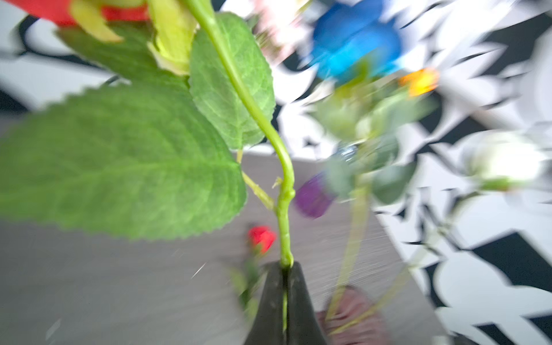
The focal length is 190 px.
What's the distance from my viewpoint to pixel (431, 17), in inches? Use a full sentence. The distance between the lens and pixel (431, 17) is 21.9 in.
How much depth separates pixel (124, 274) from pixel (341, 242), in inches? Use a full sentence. The distance from the camera to pixel (341, 242) exceeds that to pixel (124, 274) by 10.8 in.
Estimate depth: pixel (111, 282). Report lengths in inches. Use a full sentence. Relative to the camera, pixel (111, 282) sits at a depth of 12.5 in.
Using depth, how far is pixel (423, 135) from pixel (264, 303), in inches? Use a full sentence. Pixel (264, 303) lies at a distance from pixel (423, 135) of about 34.0 in.
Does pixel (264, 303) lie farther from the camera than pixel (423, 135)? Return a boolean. false
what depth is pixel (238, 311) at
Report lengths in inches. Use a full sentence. Along the camera's viewing axis, pixel (238, 311) is 14.6 in out.
